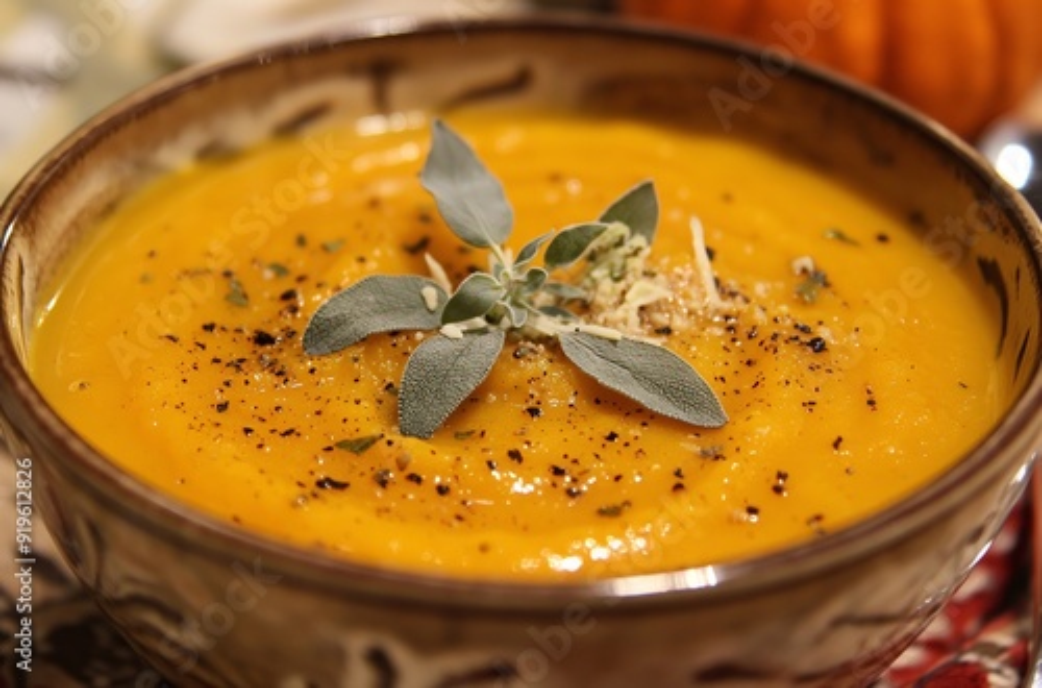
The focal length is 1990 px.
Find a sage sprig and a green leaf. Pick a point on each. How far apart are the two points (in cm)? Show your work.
Sage sprig: pixel (509, 301), depth: about 29.6 cm
Green leaf: pixel (647, 376), depth: about 28.3 cm
Gap across the image: about 2.3 cm
Depth gap = 29.6 - 28.3 = 1.3 cm
Total distance = sqrt(gap across the image^2 + depth gap^2) = sqrt(2.3^2 + 1.3^2) = 2.6 cm
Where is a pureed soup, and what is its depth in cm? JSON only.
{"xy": [532, 430], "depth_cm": 28.2}
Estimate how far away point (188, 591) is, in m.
0.245
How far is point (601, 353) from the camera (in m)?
0.287
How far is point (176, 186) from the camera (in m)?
0.344
